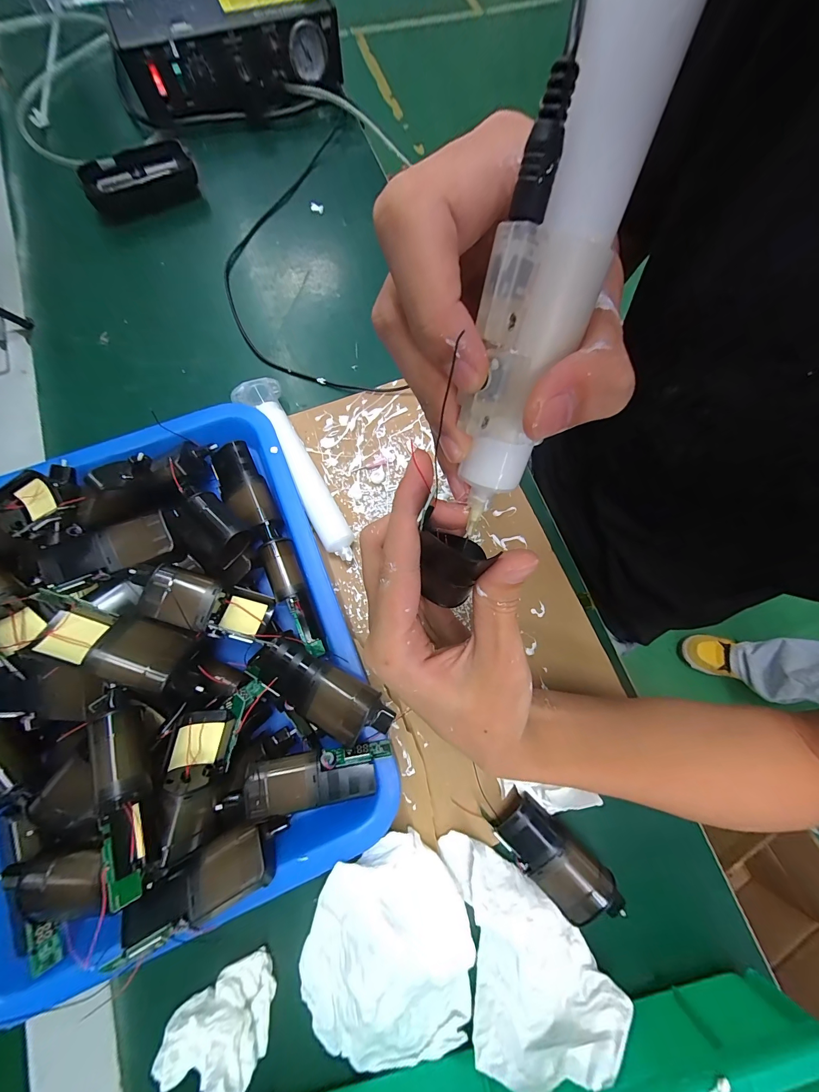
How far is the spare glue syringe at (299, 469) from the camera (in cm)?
29.5
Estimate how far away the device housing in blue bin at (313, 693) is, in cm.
22.6
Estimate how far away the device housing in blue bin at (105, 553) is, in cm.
24.1
